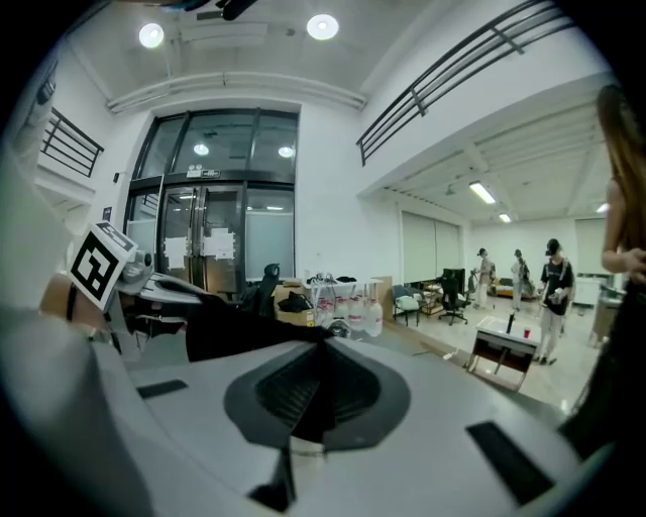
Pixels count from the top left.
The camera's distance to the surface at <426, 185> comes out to 2.62 m.
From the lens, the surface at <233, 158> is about 2.31 m away.
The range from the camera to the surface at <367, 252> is 2.94 m.
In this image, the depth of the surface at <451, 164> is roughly 1.77 m.
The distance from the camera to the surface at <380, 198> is 3.03 m.
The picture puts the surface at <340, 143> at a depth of 2.73 m.
